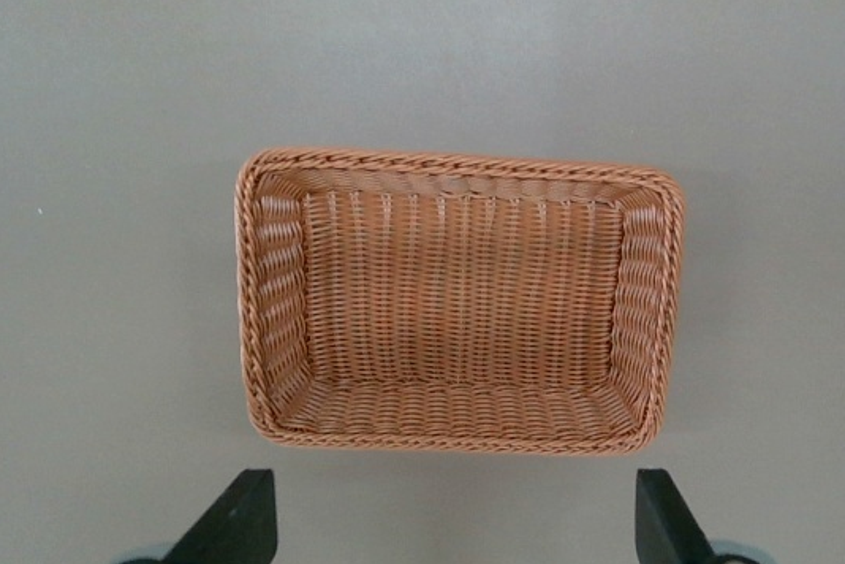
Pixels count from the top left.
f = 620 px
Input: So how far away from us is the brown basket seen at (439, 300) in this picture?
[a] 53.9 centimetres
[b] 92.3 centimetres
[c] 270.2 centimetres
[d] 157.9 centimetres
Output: [a]
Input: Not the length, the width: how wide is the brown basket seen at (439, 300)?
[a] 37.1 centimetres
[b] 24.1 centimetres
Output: [b]
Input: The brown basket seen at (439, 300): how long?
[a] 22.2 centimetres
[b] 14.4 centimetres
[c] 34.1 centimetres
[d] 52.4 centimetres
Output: [c]
